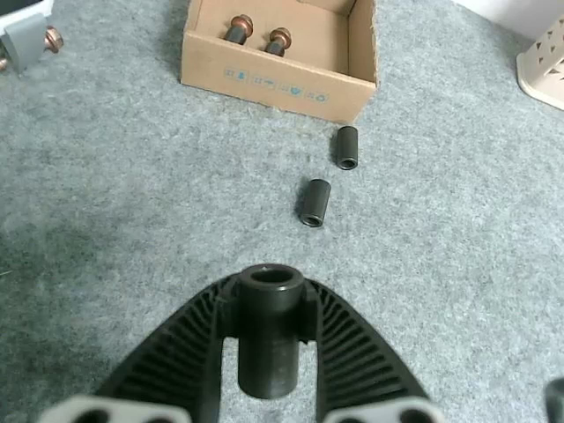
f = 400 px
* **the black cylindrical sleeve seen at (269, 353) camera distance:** 10.8 centimeters.
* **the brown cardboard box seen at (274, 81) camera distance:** 31.3 centimeters.
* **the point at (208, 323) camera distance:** 10.1 centimeters.
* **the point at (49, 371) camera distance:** 21.9 centimeters.
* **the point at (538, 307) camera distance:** 33.3 centimeters.
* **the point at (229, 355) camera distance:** 24.1 centimeters.
